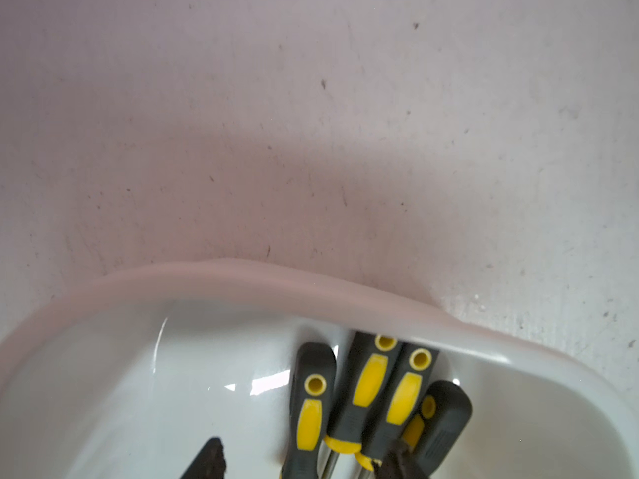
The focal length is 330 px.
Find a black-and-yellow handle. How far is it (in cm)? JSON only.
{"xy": [315, 371], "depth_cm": 12.3}
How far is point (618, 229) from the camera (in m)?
0.134
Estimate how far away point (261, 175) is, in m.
0.121
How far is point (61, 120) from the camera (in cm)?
11.3
